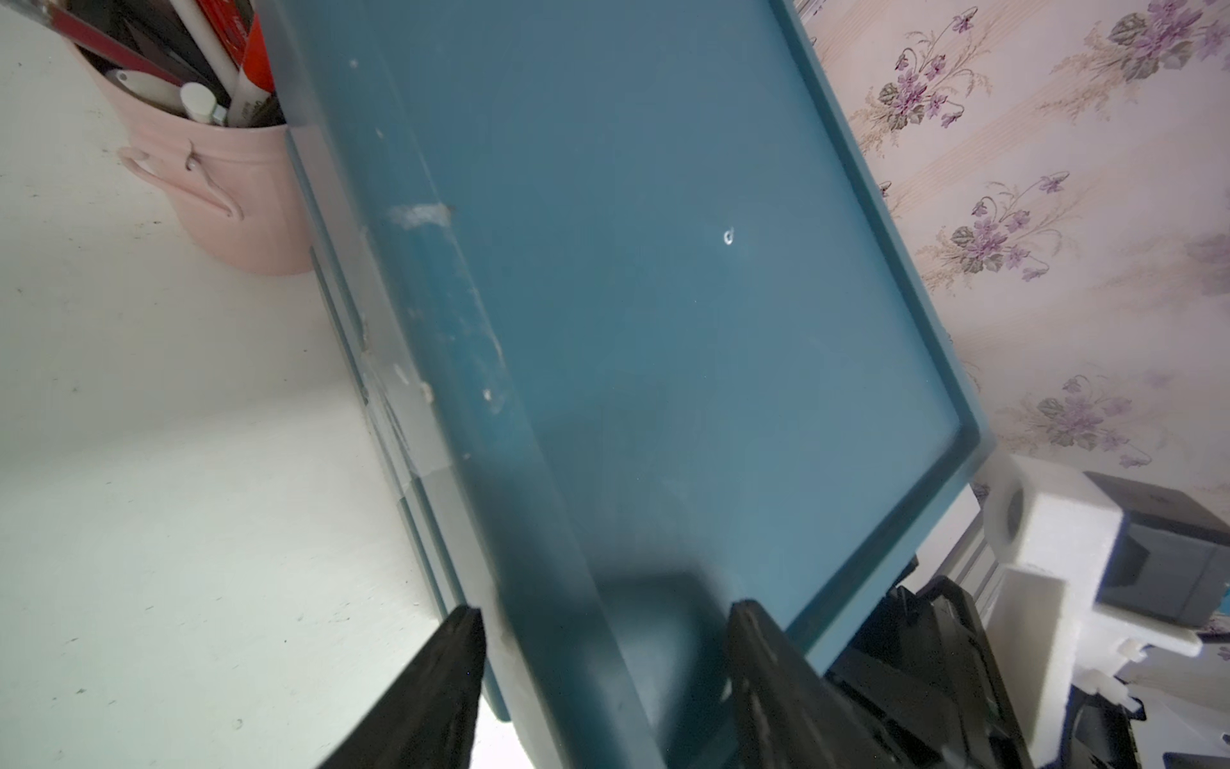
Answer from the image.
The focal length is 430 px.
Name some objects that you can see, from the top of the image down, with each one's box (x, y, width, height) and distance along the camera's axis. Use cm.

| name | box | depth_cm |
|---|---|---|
| red marker | [227, 17, 48, 111] | 18.6 |
| pink metal bucket | [70, 45, 242, 230] | 19.7 |
| white marker | [179, 83, 47, 42] | 15.8 |

